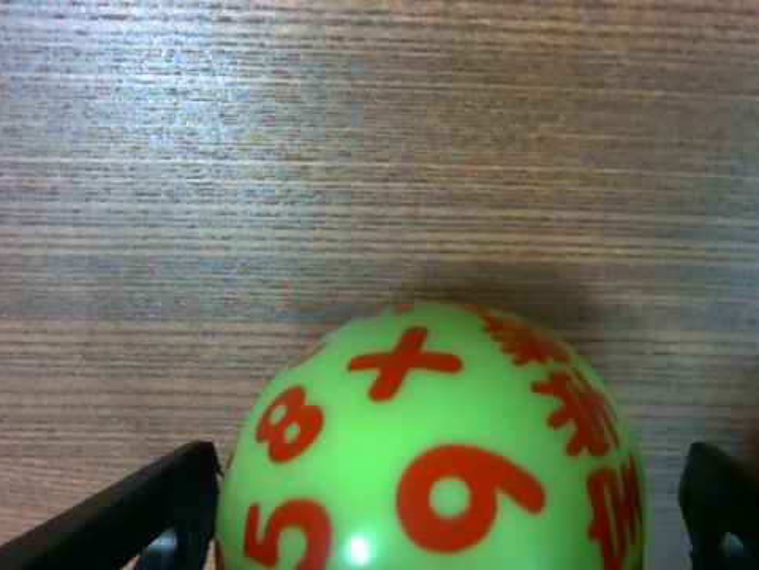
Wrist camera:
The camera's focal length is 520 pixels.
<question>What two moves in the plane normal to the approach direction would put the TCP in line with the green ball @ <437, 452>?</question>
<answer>0.1 cm left and 3.2 cm up should do it.</answer>
